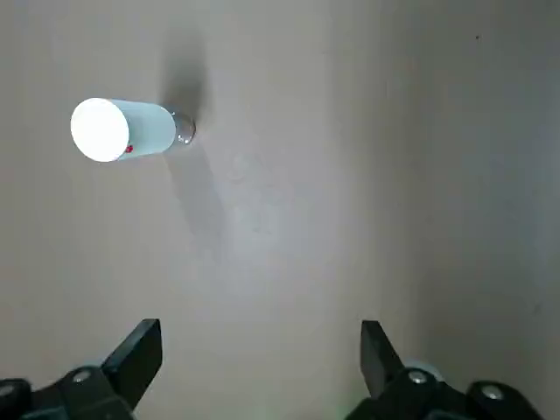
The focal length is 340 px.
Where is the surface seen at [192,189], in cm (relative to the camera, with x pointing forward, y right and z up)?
(51.3, -13.4, 3.8)

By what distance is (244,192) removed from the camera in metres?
0.506

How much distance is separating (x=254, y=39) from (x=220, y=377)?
21.56 inches

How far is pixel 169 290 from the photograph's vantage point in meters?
0.563

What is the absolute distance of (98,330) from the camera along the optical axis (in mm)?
599

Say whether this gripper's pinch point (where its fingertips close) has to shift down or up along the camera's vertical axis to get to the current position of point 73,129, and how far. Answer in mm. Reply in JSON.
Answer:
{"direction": "up", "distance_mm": 134}

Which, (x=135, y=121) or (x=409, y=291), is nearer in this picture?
(x=135, y=121)

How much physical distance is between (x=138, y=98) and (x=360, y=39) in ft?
1.040

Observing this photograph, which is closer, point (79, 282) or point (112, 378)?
point (112, 378)

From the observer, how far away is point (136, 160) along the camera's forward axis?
510 mm

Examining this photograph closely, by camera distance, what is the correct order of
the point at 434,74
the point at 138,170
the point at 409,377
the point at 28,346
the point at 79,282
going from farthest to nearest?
the point at 28,346 → the point at 79,282 → the point at 138,170 → the point at 434,74 → the point at 409,377

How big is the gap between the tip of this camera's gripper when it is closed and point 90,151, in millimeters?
271

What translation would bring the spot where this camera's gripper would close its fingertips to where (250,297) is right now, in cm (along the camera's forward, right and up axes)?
(39.5, -4.2, -8.3)

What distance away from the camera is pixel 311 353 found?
22.30 inches

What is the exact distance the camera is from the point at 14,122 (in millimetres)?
513

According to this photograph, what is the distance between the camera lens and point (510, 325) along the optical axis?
51.8 cm

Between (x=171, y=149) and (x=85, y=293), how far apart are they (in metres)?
0.303

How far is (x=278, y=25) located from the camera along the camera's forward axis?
442 millimetres

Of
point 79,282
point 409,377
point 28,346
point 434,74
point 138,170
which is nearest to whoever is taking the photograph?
point 409,377

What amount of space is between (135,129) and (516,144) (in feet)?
1.555

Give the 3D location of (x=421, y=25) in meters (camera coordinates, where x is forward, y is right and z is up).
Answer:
(0.426, 0.177, 0.240)

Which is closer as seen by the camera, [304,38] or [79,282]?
[304,38]

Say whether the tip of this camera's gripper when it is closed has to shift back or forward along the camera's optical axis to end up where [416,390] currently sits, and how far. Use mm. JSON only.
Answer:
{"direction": "back", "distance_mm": 66}

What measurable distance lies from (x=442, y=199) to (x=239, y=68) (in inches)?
13.25

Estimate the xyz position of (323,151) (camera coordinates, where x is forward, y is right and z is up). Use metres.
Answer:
(0.479, 0.059, 0.089)

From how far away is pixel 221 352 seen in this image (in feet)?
1.918

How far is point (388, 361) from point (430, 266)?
44.3 cm
